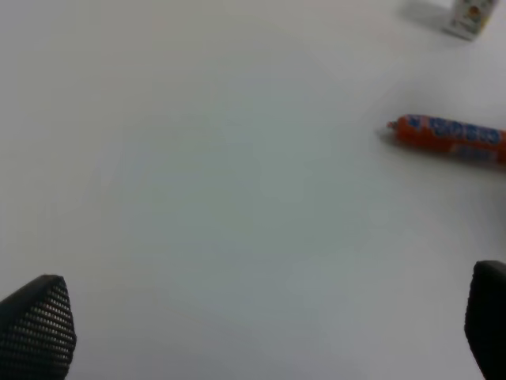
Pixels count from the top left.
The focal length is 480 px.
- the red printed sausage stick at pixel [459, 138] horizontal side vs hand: Right.
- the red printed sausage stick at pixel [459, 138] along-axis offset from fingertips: 0.299 m.
